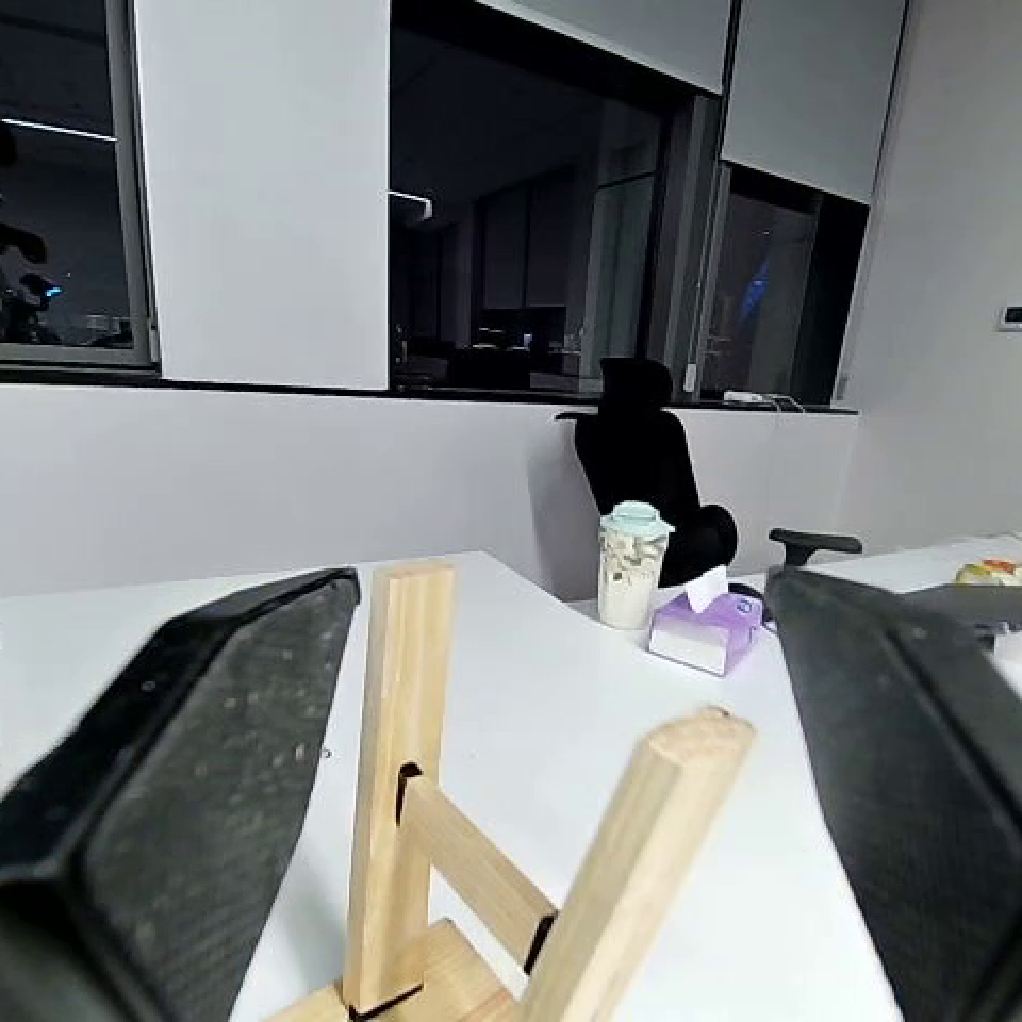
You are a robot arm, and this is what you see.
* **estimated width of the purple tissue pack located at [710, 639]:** 0.076 m
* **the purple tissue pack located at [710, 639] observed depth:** 0.724 m
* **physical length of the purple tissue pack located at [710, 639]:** 0.112 m
